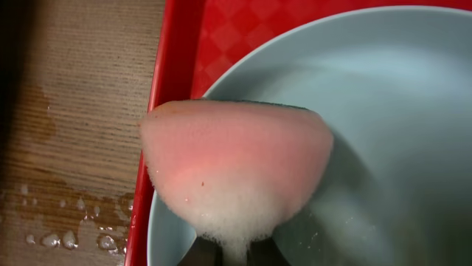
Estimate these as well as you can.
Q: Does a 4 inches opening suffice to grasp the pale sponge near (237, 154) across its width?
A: Yes
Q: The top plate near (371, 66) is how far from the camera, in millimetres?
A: 104 millimetres
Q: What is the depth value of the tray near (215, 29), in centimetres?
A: 12 centimetres
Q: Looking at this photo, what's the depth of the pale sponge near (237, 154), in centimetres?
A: 8 centimetres
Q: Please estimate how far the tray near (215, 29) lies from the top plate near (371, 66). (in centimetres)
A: 8 centimetres
